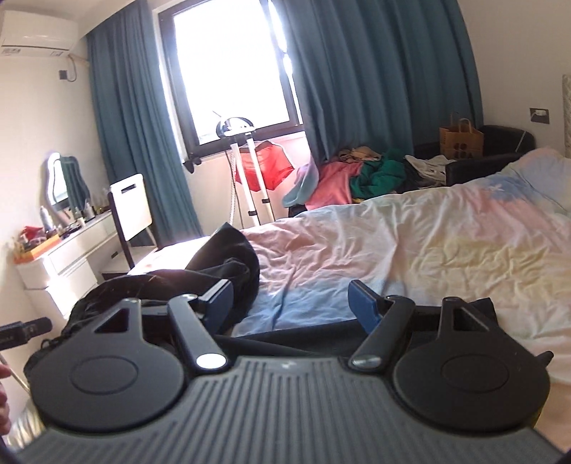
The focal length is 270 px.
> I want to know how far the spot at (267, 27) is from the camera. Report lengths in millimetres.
1703 millimetres
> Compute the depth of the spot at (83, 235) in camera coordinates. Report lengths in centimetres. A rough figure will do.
126 centimetres
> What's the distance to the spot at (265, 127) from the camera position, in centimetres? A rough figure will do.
196 centimetres
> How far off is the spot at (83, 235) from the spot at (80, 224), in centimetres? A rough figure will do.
15 centimetres
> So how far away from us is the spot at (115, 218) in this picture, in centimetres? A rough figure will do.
132 centimetres
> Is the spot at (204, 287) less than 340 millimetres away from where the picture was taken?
No
